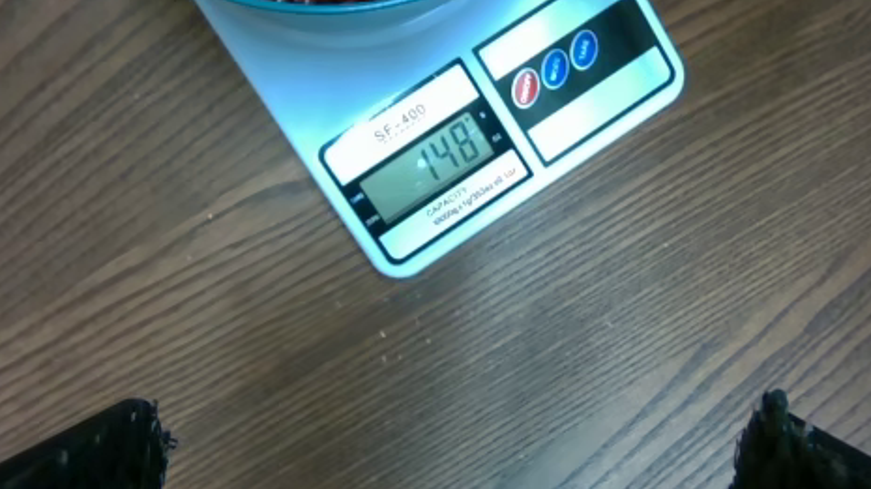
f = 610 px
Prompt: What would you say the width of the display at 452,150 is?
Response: about 0.8 inches

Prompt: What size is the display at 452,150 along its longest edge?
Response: about 2.1 inches

